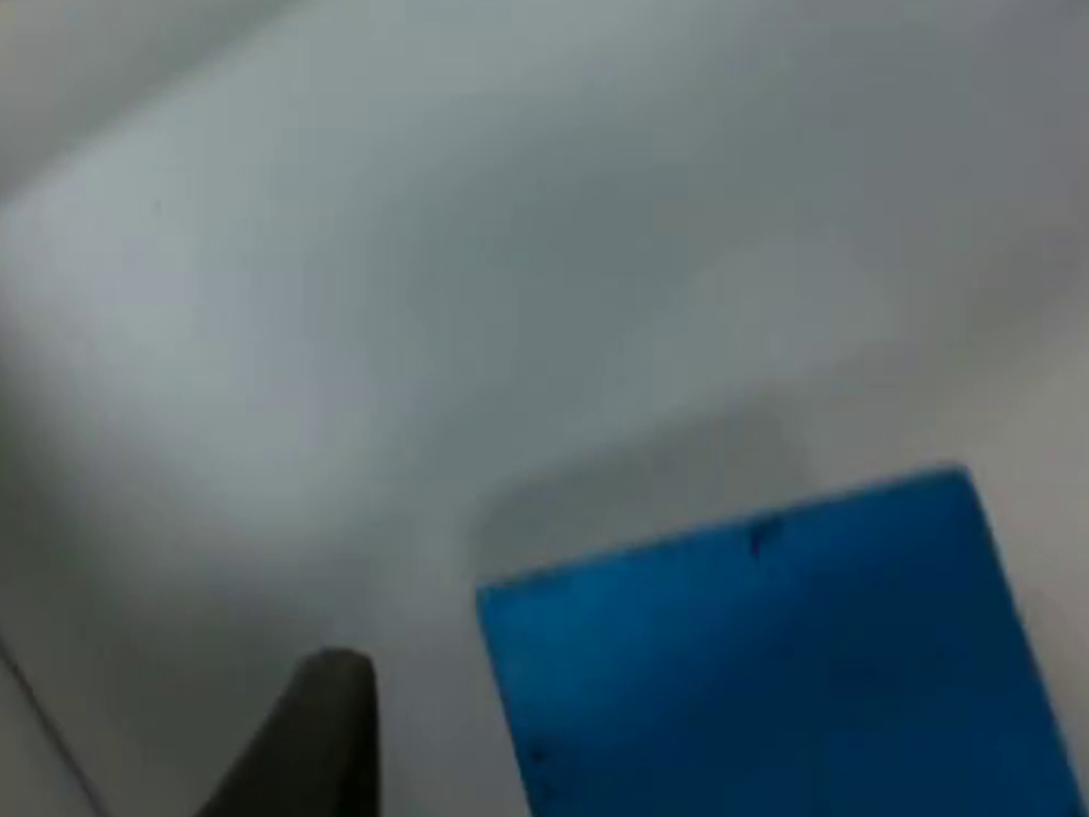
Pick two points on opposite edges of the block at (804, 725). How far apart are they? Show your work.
Real span ≈ 5.2 cm
Edges: (526, 796), (1037, 666)
Span in the image = √((1037 − 526)² + (796 − 666)²) = 527 px
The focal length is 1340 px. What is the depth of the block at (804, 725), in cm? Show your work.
Depth = focal length × real span / span in the image = 1340 × 5.2 / 527 = 13.2 cm
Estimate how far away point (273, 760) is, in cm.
9.3
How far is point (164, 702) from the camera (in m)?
0.176
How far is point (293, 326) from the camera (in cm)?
19.1
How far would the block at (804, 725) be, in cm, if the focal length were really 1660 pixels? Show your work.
Depth = focal length × real span / span in the image = 1660 × 5.2 / 527 = 16.4 cm
